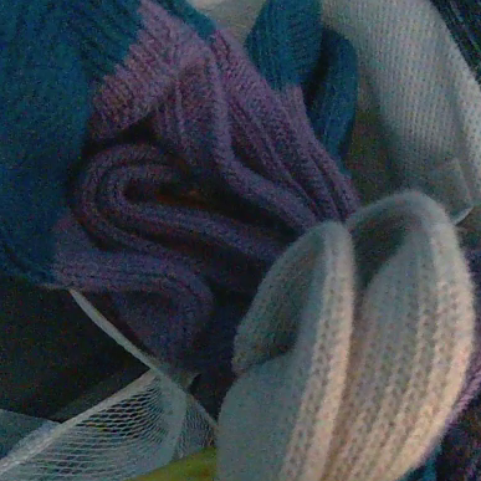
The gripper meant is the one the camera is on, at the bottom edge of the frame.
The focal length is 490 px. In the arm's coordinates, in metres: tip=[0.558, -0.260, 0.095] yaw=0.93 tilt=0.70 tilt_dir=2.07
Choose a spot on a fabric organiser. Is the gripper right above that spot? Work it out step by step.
Fabric organiser: pixel (454, 193)
Spot straight below the gripper: (182, 433)
Offset right in the image ≈ 0.038 m
Offset up in the image ≈ 0.056 m
Image right, in the arm's axes = (cos(yaw), sin(yaw)) = (cos(0.93), sin(0.93)) = (0.598, 0.802)
Image up, in the arm's axes = (-sin(yaw), cos(yaw)) = (-0.802, 0.598)
Move = offset right × image right + offset up × image up = 0.038 × (0.598, 0.802) + 0.056 × (-0.802, 0.598) = (-0.022, 0.064) m
New position = tip + move = (0.558, -0.260) + (-0.022, 0.064) = (0.536, -0.196) m
Distance to move = √((-0.022)² + 0.064²) = 0.068 m
Lined up (within 0.02 m)? 0.068 ≥ 0.02, so no
